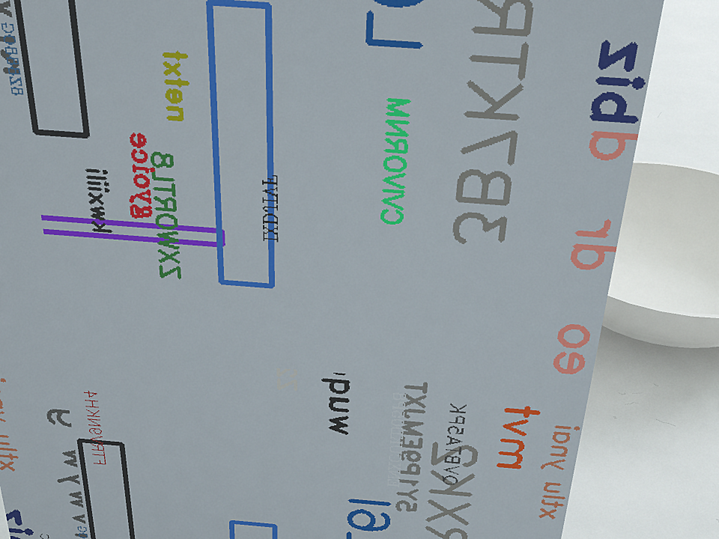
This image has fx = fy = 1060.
Measured in 3D, the distance from the point at (365, 419) to the point at (315, 87) is 11.0 centimetres.
Measured in 3D, the distance from the point at (628, 202) to the point at (428, 129) is 41.6 centimetres.
Measured in 3D, the distance from the point at (688, 371) to the point at (564, 359) is 27.7 centimetres.
When the point at (628, 202) and the point at (537, 311) are compared by distance to the camera, the closer is the point at (537, 311).
The point at (564, 359) lies at roughly 31.0 centimetres from the camera.
Looking through the camera, the point at (315, 87) is about 27.1 centimetres away.
The camera sees the point at (428, 129) at a depth of 27.5 centimetres.
Of the point at (365, 419) and the point at (688, 371), the one sitting further away is the point at (688, 371).
